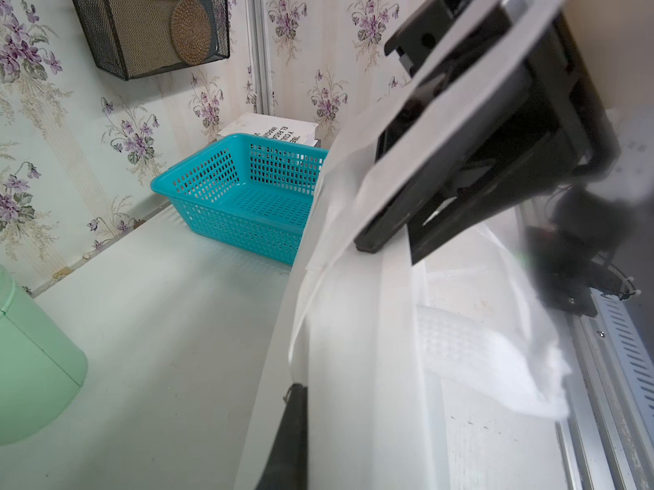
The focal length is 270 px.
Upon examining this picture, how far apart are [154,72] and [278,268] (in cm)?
37.2

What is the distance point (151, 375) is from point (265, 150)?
45.7cm

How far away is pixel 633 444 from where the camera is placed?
322mm

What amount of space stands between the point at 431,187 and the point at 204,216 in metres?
0.428

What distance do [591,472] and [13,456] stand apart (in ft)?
1.936

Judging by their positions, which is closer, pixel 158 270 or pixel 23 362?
pixel 23 362

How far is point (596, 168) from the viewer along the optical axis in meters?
0.125

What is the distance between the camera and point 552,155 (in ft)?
0.354

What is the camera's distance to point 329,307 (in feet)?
0.320

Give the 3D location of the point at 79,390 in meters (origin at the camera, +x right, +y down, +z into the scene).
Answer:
(-0.292, 0.161, 0.311)

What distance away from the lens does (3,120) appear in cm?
35.6

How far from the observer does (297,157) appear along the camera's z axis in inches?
23.56

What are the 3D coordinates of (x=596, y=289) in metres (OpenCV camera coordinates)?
(0.442, 0.069, 0.476)

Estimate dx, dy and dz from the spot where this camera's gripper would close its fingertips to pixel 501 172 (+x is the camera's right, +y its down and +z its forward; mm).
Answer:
(72, -76, 14)

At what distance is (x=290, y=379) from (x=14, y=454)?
0.380 metres

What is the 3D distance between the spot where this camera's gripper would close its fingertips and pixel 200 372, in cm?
30.2

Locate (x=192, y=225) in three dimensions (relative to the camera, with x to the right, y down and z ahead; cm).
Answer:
(-25.2, -3.4, 50.1)

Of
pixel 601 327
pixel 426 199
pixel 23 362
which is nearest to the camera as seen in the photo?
pixel 426 199

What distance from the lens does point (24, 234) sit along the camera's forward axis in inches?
15.86

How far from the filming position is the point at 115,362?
1.103 ft

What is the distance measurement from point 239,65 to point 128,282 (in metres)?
0.629

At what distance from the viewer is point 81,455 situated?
0.269 metres

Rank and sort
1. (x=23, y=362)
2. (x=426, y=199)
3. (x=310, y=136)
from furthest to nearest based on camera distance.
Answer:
1. (x=310, y=136)
2. (x=23, y=362)
3. (x=426, y=199)

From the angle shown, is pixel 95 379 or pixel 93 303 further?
pixel 93 303

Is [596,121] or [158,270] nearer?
[596,121]

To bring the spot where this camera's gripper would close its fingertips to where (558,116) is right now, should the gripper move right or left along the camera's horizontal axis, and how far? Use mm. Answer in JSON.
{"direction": "right", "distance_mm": 88}

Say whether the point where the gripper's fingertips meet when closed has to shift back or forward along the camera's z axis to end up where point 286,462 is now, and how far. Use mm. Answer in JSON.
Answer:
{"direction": "back", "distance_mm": 34}
